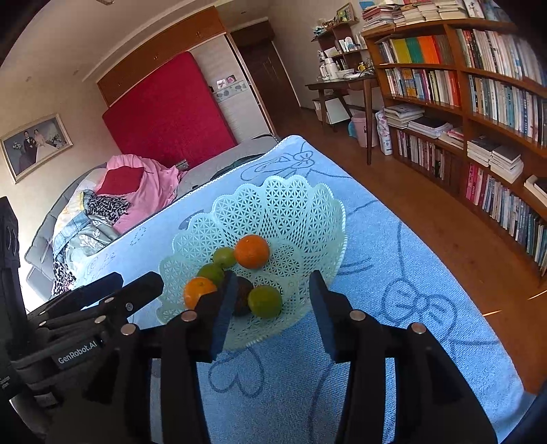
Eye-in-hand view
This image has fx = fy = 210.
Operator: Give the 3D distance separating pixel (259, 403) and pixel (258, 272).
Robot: I get 141 millimeters.
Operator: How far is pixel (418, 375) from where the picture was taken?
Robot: 42 millimeters, roughly.
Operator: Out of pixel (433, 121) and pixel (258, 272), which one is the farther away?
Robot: It would be pixel (433, 121).
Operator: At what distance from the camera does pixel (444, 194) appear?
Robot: Estimated at 1048 millimeters.
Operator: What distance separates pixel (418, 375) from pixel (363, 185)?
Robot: Best guess: 1593 millimeters.
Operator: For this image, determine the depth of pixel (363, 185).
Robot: 1457 millimeters from the camera.
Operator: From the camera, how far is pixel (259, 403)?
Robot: Maybe 125 millimeters.
